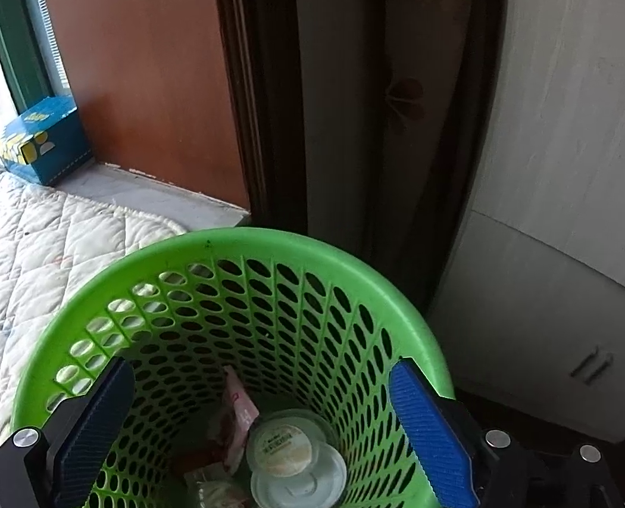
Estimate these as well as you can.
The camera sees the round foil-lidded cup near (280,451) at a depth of 32.6 cm.
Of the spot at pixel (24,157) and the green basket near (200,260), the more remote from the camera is the spot at pixel (24,157).
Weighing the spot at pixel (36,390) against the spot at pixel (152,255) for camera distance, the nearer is the spot at pixel (36,390).
